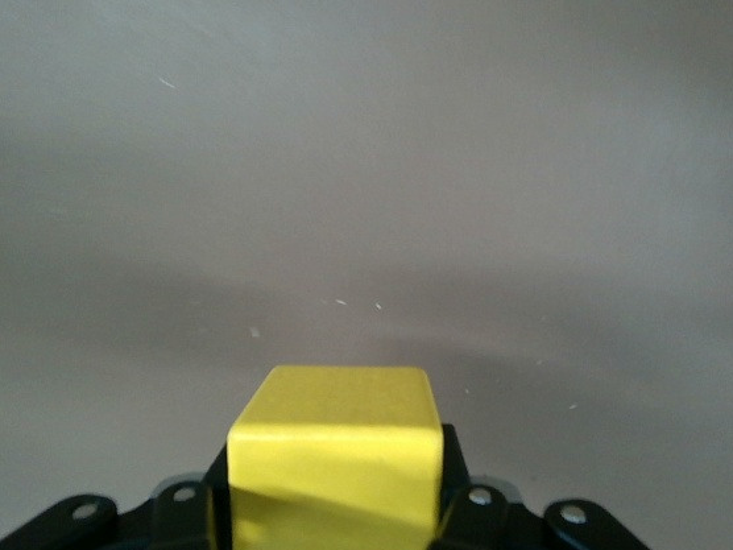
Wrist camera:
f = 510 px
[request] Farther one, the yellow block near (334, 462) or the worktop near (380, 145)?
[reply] worktop
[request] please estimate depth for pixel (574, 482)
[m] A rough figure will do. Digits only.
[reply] 0.31
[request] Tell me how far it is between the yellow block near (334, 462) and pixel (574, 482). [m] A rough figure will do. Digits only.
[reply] 0.25
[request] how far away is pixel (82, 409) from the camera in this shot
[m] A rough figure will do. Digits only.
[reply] 0.32
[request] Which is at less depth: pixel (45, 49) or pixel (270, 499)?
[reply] pixel (270, 499)
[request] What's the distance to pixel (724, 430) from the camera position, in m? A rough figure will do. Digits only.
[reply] 0.30
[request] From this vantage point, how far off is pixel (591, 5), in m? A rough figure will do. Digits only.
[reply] 0.25
